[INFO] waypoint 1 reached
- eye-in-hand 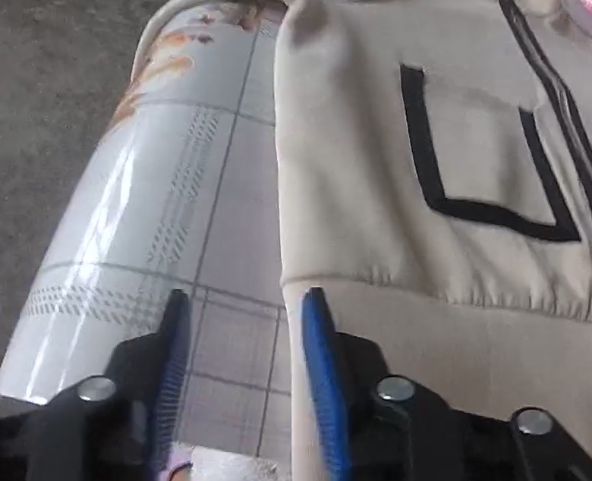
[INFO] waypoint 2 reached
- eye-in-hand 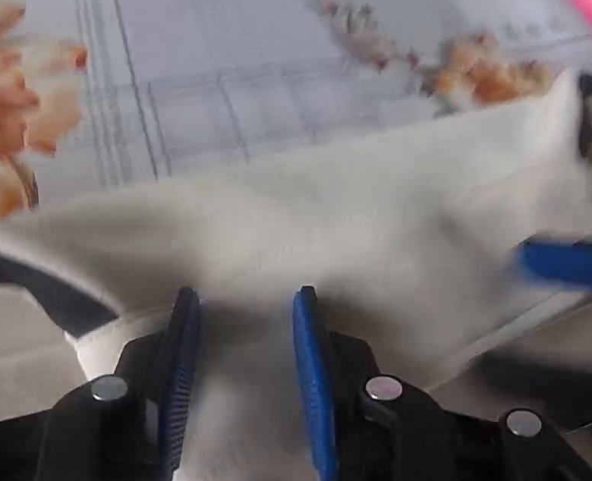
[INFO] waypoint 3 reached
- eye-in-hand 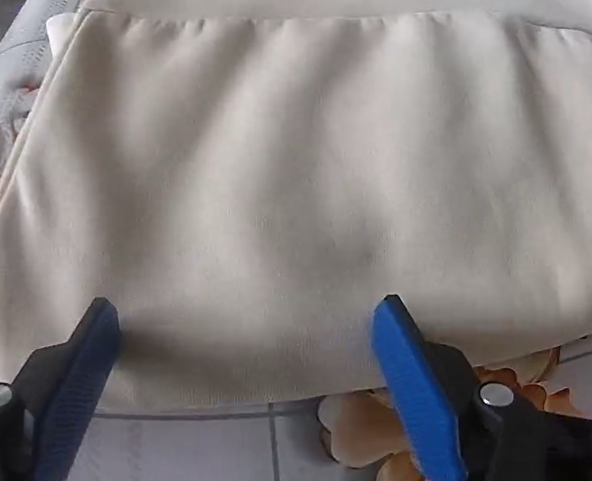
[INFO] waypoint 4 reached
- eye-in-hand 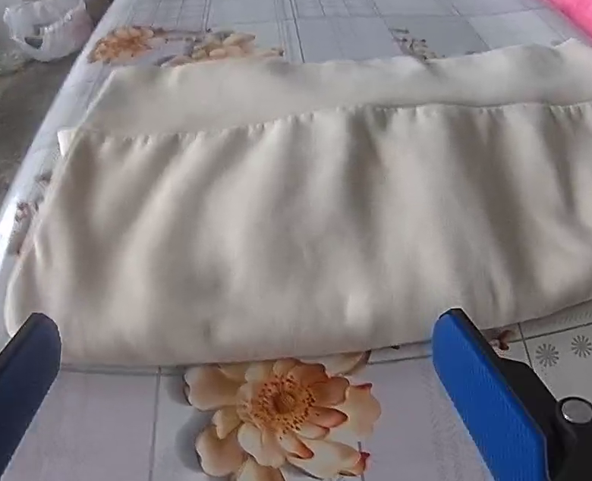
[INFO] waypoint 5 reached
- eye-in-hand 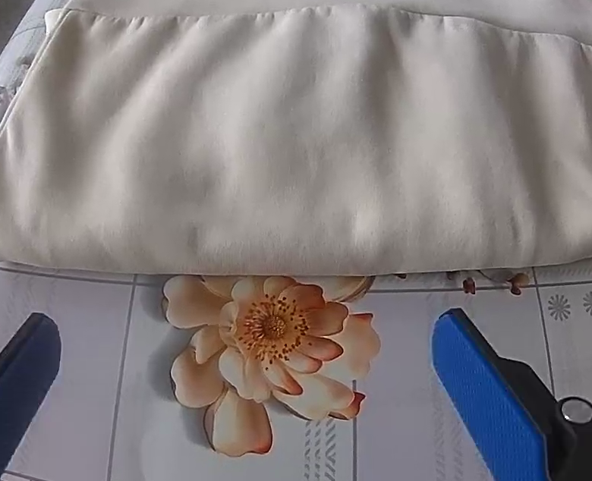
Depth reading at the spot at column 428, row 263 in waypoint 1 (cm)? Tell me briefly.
I'd say 20.6 cm.
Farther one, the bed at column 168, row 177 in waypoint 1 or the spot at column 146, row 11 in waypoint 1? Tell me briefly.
It would be the spot at column 146, row 11 in waypoint 1.
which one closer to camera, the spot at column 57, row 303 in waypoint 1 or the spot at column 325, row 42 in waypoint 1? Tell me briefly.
The spot at column 57, row 303 in waypoint 1 is closest.
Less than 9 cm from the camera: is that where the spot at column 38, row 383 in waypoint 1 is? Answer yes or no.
No
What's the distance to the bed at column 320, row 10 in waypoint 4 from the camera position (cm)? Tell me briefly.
The depth is 48.5 cm.
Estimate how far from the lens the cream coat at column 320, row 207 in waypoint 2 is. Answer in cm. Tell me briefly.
About 15.1 cm from the camera.
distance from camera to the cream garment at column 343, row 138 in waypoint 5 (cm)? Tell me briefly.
Estimated at 21.1 cm.
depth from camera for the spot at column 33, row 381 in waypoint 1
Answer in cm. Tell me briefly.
Depth: 15.6 cm.
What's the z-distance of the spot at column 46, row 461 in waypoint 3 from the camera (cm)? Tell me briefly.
Close to 6.5 cm.
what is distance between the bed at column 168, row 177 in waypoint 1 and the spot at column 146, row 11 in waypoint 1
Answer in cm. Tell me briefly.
Looks like 98.8 cm.
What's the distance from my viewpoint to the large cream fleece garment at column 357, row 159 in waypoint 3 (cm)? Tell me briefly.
Maybe 15.4 cm.
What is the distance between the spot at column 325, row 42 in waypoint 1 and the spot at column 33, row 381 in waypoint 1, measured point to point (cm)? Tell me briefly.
Best guess: 24.8 cm.
